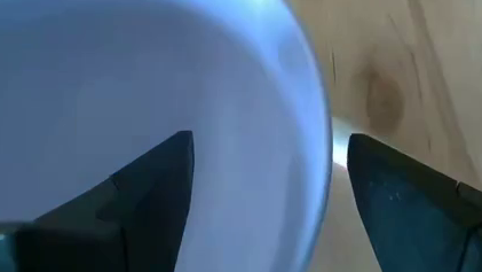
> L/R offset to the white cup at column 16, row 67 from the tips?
Roughly 0.100 metres left.
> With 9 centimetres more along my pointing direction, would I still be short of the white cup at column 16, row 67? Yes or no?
No.
